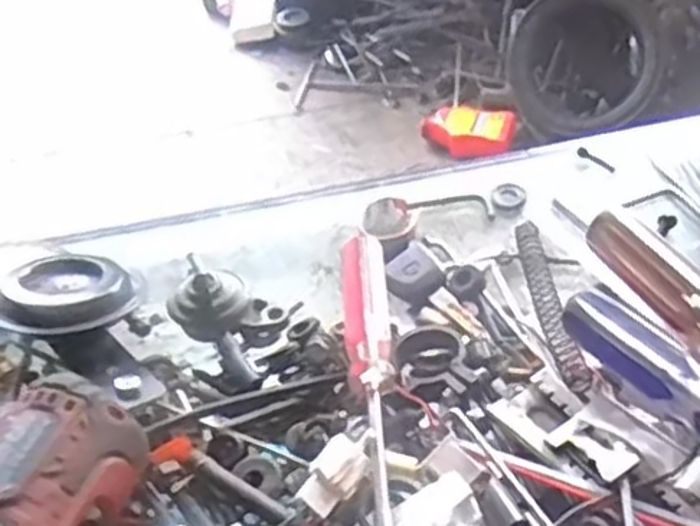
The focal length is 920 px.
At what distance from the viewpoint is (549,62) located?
2.27 metres

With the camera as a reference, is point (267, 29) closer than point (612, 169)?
No

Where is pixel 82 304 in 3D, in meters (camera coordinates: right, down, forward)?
(-0.118, 0.019, 0.425)

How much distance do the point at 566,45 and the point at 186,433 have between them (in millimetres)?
2051

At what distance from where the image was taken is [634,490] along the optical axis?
334 mm

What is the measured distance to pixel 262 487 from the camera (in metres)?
0.36

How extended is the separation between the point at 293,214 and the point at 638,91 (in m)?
1.98

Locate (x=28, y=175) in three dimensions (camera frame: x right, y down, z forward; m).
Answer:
(-0.759, -0.204, 2.300)

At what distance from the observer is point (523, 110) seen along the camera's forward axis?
2300 millimetres

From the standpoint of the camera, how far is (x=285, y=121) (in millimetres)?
2396

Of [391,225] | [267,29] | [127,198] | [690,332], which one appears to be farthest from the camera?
[267,29]

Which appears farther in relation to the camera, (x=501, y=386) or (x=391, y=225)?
(x=391, y=225)

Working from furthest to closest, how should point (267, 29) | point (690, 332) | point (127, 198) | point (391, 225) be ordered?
point (267, 29) > point (127, 198) > point (391, 225) > point (690, 332)

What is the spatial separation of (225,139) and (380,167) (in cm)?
41.3

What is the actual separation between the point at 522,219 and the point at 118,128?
6.915ft

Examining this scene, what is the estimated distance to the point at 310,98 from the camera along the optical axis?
8.075ft

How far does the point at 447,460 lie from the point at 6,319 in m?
0.20

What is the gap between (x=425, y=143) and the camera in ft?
7.43

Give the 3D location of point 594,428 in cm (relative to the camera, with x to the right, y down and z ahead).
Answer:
(9.6, 6.5, 35.5)

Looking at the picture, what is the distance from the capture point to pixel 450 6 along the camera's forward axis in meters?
2.63

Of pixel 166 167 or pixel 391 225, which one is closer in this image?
pixel 391 225

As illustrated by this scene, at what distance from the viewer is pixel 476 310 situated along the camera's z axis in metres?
0.42

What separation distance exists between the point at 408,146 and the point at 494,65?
1.138 ft
